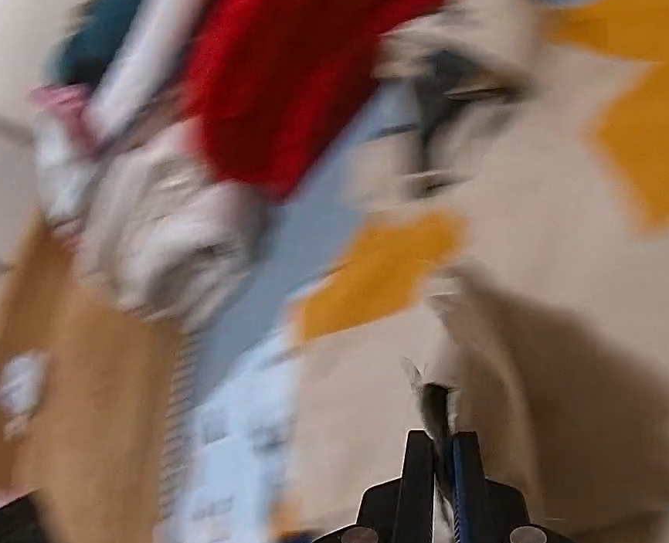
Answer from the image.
1. How far is the point at (602, 45) from me, looking through this camera in m? No need to be exact. Just the number.
0.25
2. Next: the point at (384, 368) or the point at (602, 229), which is closer to the camera?
point at (602, 229)
3. Depth check: is the point at (616, 131) in front of the point at (42, 246) from the camera's point of view?
Yes.
4. I'd like to know the distance between the point at (384, 368) and the point at (602, 229). Measure in m. No need to be exact. Just the number.
0.19
5. Give me the range from the camera to the point at (52, 224). Measure in m. No need to be exact. Just the number.
1.24
6. Check whether the distance from the camera to the point at (59, 321) exceeds 0.9 m.
Yes.
